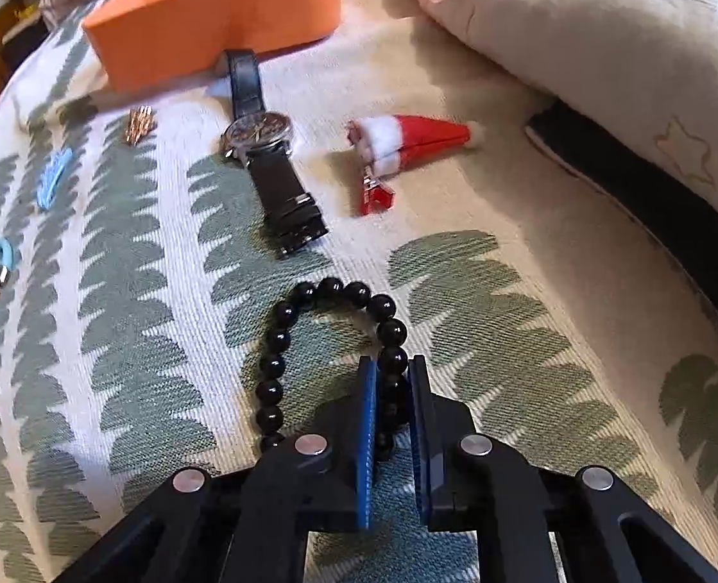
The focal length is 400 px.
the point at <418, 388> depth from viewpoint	99 millimeters
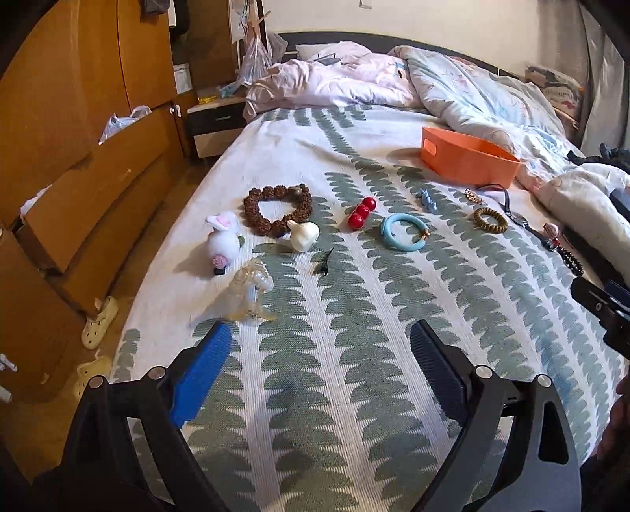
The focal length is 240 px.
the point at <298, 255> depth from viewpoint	266 millimeters
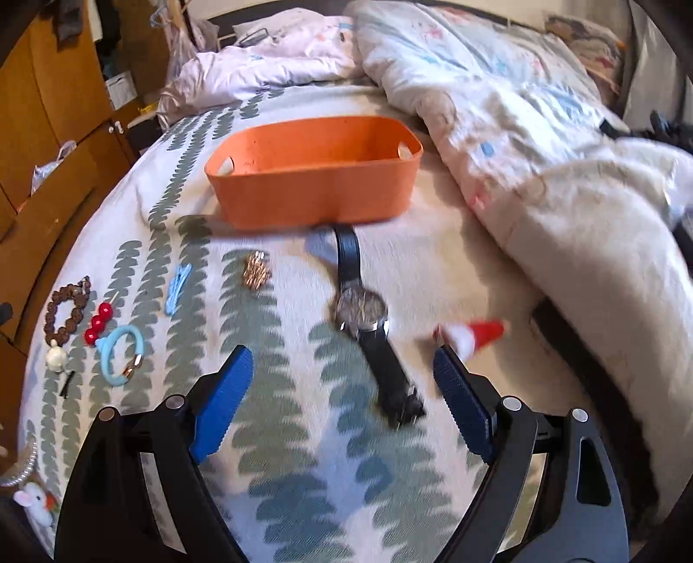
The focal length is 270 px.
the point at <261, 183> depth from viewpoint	196 millimeters
